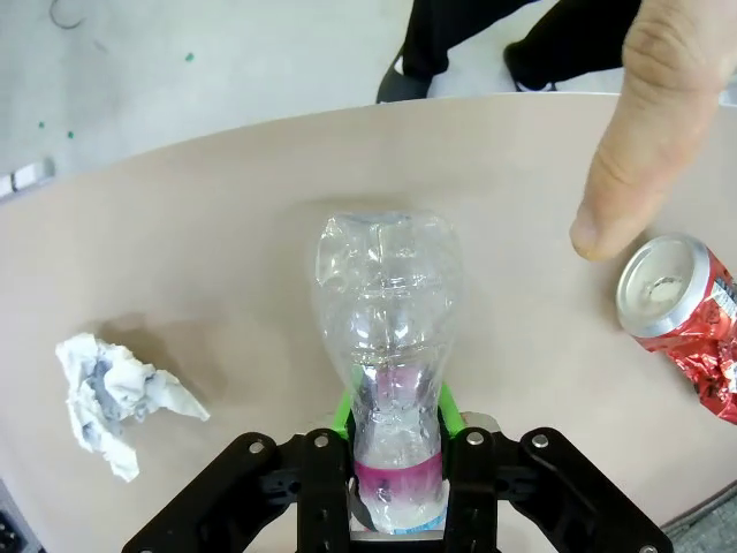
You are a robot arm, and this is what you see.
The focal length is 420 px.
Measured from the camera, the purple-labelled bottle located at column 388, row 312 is 0.12 m away.
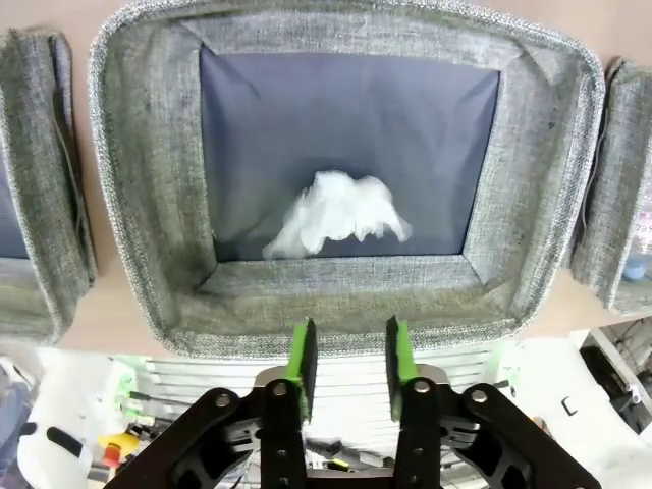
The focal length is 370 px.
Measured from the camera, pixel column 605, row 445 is 0.38 m away.
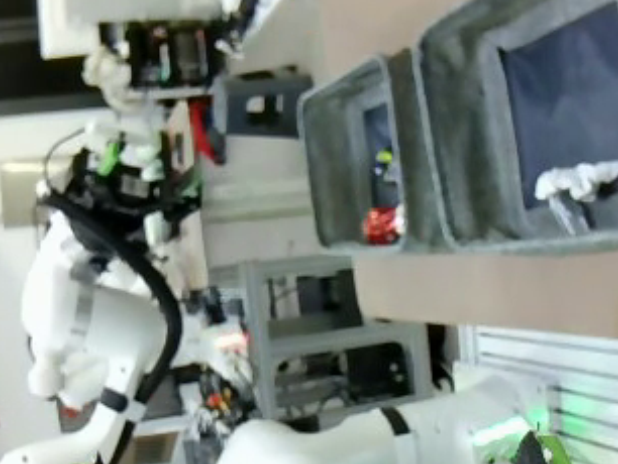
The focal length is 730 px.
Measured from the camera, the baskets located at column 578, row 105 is 0.61 m away.
